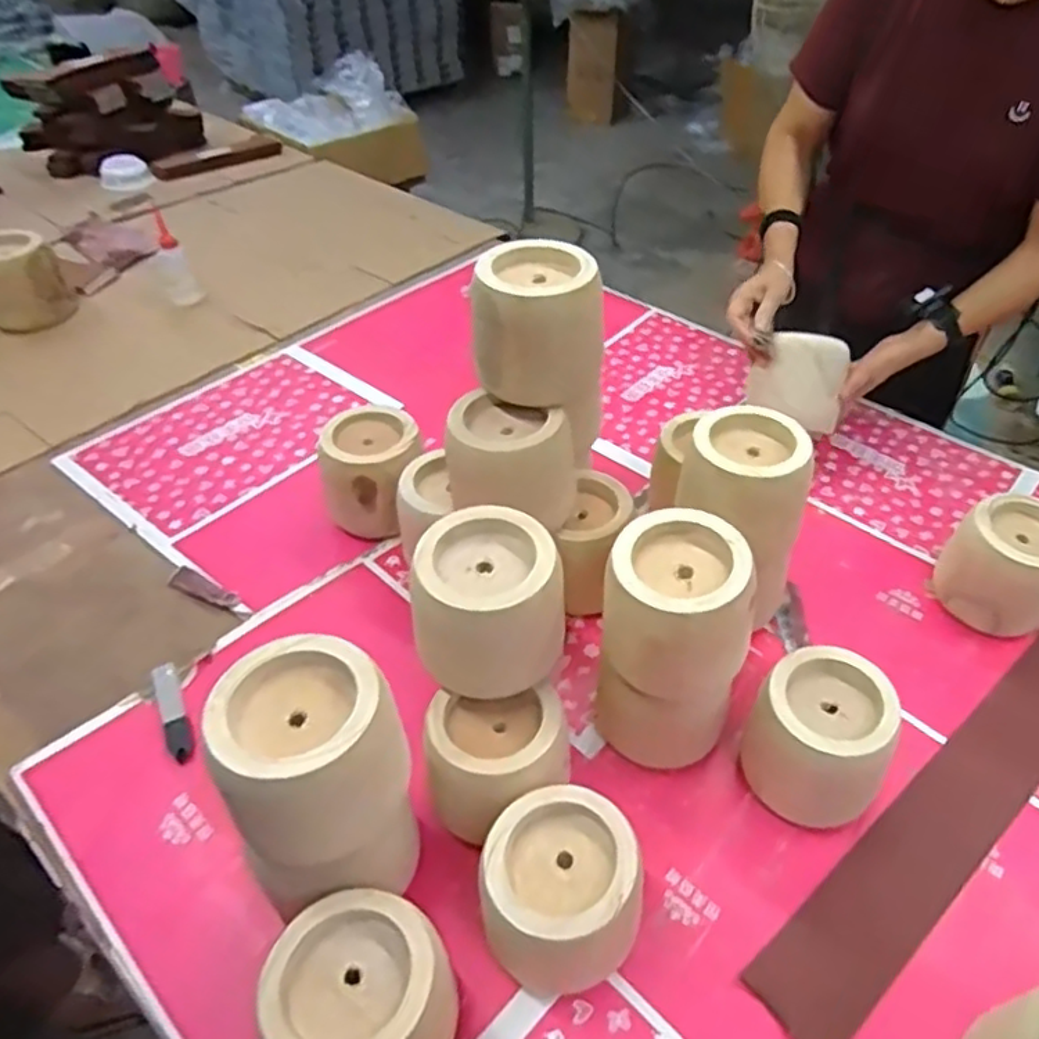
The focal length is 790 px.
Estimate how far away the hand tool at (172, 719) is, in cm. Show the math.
Opposite edges: (161, 665), (185, 763)
Actual span parallel to the image plane ≈ 10.9 cm
Span in pixels = sqrt((185 - 161)^2 + (763 - 665)^2) = 101 px
Depth = focal length * actual span / span in pixels = 790 * 10.9 / 101 = 85.3 cm
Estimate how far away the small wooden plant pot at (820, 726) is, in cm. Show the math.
Opposite edges: (820, 645), (820, 829)
Actual span parallel to the image plane ≈ 18.0 cm
Span in pixels = 829 - 645 = 184 px
Depth = focal length * actual span / span in pixels = 790 * 18.0 / 184 = 77.3 cm
